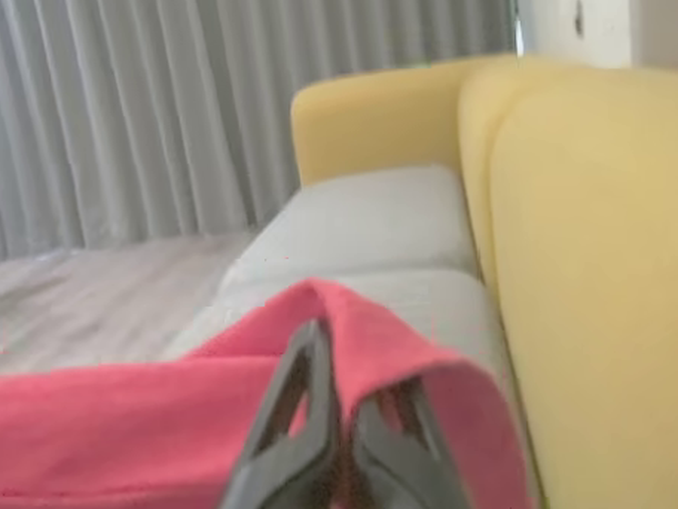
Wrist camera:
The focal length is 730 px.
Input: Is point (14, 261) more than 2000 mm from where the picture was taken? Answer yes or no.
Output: yes
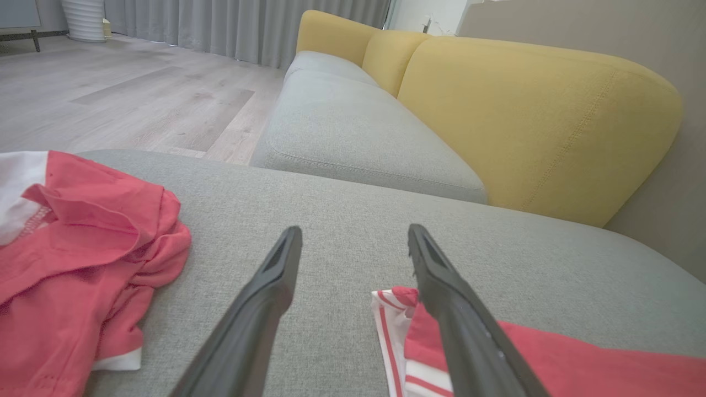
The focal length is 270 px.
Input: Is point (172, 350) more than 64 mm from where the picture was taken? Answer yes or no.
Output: yes
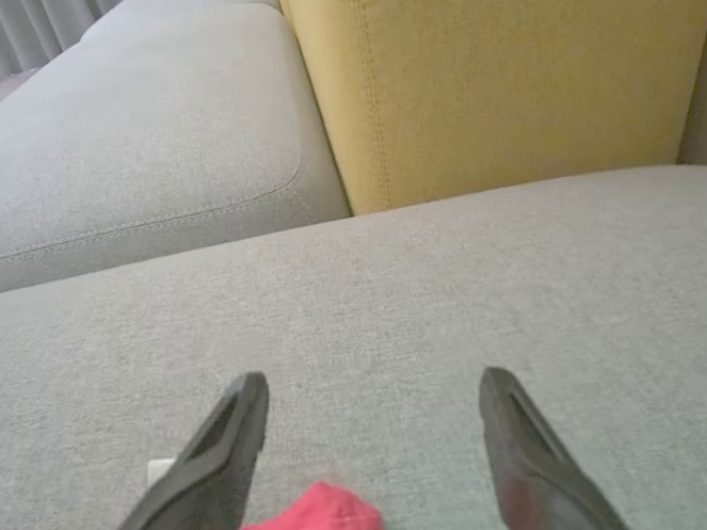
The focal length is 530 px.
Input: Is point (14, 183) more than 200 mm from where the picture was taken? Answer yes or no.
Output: yes
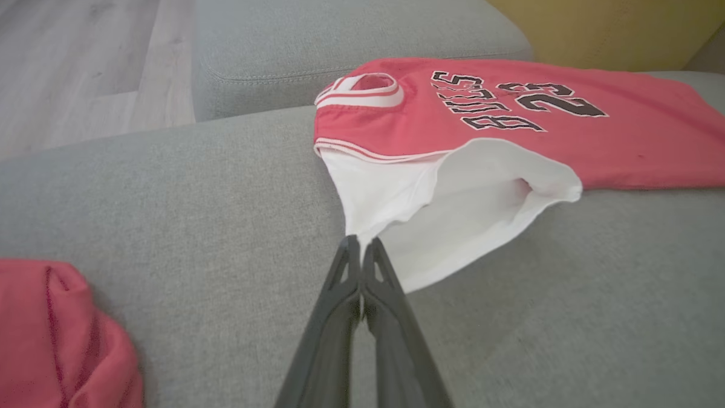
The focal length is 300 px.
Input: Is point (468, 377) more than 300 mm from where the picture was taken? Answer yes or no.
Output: no
